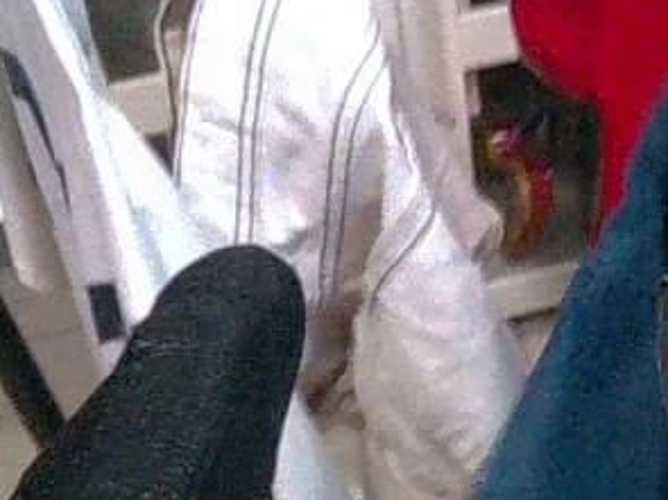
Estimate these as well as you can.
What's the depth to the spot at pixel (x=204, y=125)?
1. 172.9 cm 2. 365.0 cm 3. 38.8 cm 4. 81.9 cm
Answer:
3
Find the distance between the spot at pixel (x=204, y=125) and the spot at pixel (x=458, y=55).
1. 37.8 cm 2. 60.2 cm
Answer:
2
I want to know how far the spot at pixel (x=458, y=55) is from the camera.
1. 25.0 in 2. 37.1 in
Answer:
2
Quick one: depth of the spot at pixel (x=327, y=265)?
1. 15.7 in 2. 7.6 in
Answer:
1
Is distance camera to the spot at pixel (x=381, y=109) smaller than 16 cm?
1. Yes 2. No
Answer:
2
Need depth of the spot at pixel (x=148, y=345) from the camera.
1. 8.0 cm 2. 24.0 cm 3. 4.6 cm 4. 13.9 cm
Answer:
1
